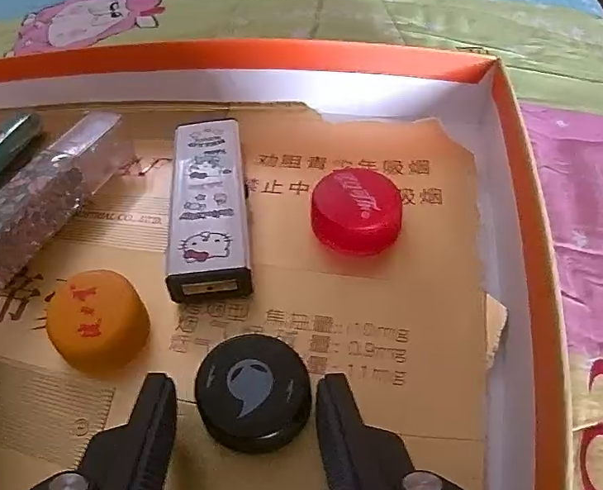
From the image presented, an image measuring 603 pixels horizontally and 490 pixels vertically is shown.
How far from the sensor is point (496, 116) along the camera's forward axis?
174 mm

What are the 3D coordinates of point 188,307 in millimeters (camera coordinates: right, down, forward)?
(-33, 19, 149)

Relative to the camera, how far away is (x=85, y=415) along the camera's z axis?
128mm

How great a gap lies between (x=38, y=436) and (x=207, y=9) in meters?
0.263

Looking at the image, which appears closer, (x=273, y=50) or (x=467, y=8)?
(x=273, y=50)

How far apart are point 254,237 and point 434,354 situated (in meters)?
0.068

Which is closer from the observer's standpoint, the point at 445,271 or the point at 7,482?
the point at 7,482

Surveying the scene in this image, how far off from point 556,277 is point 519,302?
2.0cm

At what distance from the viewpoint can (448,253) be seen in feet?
0.521

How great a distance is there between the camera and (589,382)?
0.433ft

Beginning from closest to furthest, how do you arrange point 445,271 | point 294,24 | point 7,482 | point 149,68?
point 7,482, point 445,271, point 149,68, point 294,24

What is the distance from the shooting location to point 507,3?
29.1 centimetres

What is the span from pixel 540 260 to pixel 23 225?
0.523ft

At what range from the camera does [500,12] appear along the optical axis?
281mm

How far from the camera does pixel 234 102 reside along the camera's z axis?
21.3 cm

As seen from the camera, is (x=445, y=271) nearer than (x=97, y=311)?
No

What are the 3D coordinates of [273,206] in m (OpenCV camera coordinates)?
(-0.009, -0.013, 0.174)

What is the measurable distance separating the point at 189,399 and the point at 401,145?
121 millimetres

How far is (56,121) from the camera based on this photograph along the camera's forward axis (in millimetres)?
219

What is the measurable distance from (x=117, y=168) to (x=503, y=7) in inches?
10.13

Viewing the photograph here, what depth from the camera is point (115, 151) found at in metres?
0.186

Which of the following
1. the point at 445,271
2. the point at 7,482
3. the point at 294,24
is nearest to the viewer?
the point at 7,482

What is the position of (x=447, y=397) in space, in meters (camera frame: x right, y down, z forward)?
(0.040, 0.041, 0.130)
